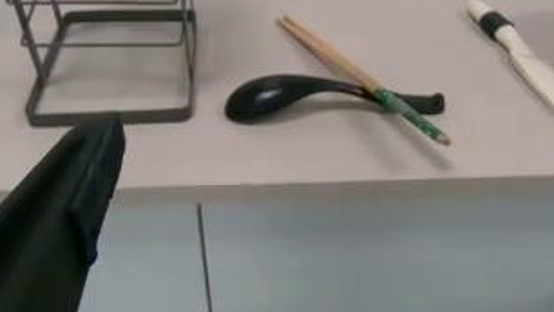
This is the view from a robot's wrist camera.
Given the spot at [267, 42] and the spot at [89, 100], the farther one from the lens is the spot at [267, 42].
The spot at [104, 167] lies at roughly 11.7 centimeters from the camera.
Along the camera's viewing axis, the spot at [38, 245] is 9.1 centimeters out.
The z-distance from the camera to the spot at [11, 173] is 38.8 centimeters.
In camera coordinates, the spot at [484, 222] has a depth of 42.8 centimeters.
In camera coordinates, the spot at [390, 118] has a depth of 43.1 centimeters.
